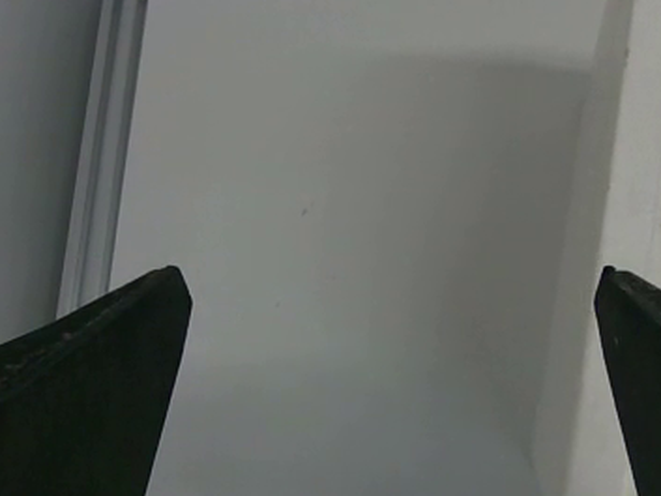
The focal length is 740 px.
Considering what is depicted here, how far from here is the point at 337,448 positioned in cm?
47.5

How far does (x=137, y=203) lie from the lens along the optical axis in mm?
546

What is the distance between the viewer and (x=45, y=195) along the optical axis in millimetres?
642

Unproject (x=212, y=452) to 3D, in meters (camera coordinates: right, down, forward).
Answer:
(-0.074, 0.130, 0.495)

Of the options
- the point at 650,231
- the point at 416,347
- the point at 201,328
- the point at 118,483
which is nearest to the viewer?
the point at 118,483

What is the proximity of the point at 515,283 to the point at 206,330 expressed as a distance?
0.686ft

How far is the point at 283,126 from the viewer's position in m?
0.528

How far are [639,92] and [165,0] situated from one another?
457 mm

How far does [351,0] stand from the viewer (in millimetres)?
535

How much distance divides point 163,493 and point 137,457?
0.392 meters

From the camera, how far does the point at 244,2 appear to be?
1.826 feet

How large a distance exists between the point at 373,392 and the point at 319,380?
0.037 meters

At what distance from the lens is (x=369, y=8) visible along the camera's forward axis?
1.738ft

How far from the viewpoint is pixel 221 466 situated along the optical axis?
1.614 feet

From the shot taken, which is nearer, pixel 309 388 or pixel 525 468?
pixel 525 468

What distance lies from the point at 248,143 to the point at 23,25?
0.227 m

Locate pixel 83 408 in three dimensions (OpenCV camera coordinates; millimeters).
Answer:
(-35, 23, 112)

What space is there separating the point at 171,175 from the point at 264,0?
0.487ft

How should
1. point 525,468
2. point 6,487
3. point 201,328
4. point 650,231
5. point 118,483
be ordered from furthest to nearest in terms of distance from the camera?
point 201,328 > point 525,468 > point 650,231 > point 118,483 > point 6,487

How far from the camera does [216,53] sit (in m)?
0.554

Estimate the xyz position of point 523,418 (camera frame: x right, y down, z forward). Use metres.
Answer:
(0.119, 0.105, 0.449)

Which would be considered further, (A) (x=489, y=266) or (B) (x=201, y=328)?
(B) (x=201, y=328)
